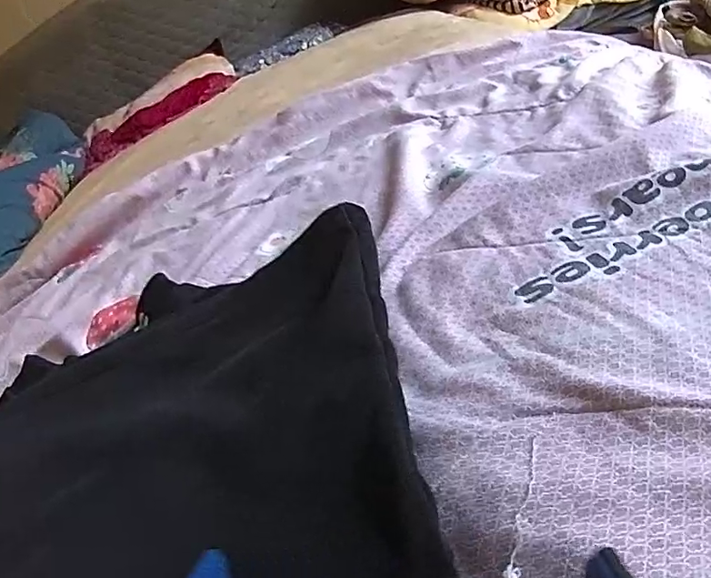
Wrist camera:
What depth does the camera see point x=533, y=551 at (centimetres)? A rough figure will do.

13 centimetres or so.

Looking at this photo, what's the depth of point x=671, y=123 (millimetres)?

It's 304 millimetres away.

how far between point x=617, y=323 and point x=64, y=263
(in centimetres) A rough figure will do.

Straight line: 63 centimetres.

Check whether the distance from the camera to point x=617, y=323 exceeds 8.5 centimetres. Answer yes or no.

Yes.

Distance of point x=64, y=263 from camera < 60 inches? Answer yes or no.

Yes.

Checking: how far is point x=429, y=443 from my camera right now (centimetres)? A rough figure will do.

It's roughly 18 centimetres from the lens.

